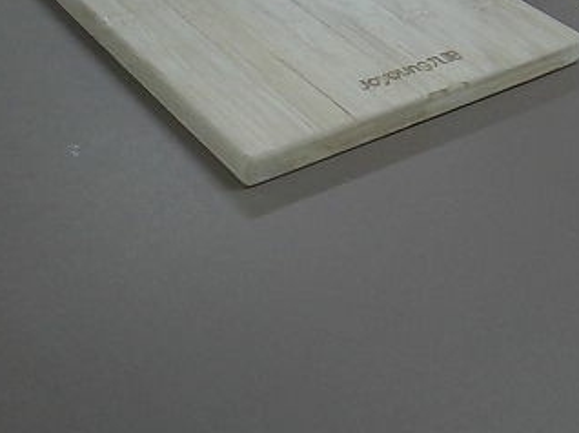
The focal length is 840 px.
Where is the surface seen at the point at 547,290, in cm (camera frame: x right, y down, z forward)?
(11.1, 3.2, 35.6)

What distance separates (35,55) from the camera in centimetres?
47.4

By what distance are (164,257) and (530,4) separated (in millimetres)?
322

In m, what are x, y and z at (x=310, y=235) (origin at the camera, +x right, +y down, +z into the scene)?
(0.009, 0.009, 0.374)

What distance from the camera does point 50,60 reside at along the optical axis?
0.471m

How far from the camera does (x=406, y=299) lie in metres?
0.347

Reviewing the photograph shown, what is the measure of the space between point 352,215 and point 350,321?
0.066 m

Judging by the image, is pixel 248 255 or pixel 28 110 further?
pixel 28 110

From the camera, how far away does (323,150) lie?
41.1 cm

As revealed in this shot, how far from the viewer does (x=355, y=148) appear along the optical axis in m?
0.427

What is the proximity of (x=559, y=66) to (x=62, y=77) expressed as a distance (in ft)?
0.921

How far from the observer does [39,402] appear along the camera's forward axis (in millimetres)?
297

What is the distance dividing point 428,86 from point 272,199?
0.113 metres

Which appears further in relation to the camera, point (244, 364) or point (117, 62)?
point (117, 62)

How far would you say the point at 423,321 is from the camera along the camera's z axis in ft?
1.108

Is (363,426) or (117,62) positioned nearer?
(363,426)

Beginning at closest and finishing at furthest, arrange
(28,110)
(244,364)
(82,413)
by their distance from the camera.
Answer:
(82,413), (244,364), (28,110)

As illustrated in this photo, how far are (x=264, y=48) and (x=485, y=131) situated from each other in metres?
0.127

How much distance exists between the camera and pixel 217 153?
0.407 metres

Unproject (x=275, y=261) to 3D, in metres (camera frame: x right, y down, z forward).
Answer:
(-0.006, 0.019, 0.360)

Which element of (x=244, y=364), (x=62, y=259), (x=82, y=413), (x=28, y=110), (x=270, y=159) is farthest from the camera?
(x=28, y=110)

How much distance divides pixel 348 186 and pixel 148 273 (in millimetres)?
108

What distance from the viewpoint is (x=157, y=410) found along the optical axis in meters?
0.298
